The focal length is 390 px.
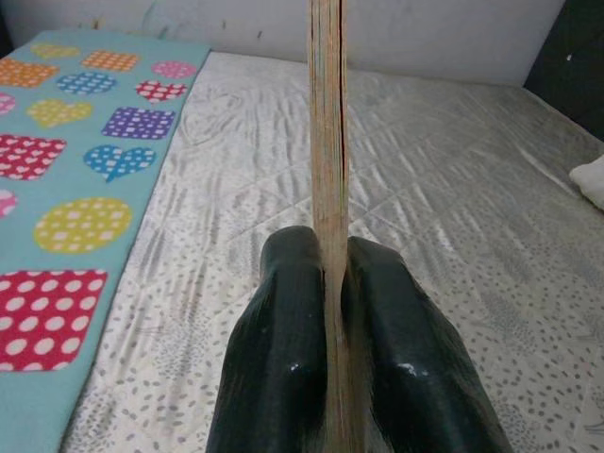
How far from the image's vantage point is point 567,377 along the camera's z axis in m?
0.485

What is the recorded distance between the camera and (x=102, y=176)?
2.204 feet

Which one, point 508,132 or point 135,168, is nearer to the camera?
point 135,168

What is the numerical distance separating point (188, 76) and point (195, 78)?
20 mm

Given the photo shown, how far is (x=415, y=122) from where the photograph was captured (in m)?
1.056

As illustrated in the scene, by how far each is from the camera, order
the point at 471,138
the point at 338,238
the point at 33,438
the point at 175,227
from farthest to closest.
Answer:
the point at 471,138
the point at 175,227
the point at 33,438
the point at 338,238

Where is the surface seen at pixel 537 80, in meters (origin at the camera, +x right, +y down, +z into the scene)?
(0.826, -0.521, 1.374)

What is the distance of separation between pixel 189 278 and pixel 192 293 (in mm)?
27

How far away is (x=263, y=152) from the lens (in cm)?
80.5

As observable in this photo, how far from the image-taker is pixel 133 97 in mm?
912

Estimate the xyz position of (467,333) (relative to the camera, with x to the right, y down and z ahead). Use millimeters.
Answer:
(216, 140, 514)

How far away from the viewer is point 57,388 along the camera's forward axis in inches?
15.27

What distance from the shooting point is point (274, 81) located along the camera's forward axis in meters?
1.128

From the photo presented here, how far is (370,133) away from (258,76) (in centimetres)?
41.2

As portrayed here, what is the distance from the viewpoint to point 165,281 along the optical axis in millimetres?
512

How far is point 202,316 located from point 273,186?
0.309 meters

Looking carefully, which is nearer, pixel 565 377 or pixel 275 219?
pixel 565 377

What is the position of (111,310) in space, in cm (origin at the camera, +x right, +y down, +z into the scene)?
(-23.0, 9.9, 46.8)

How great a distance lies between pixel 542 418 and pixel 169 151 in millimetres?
720

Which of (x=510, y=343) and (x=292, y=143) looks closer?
(x=510, y=343)

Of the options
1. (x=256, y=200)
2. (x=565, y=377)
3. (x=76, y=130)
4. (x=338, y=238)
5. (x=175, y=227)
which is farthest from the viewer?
(x=76, y=130)

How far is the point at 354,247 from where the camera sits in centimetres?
8.5
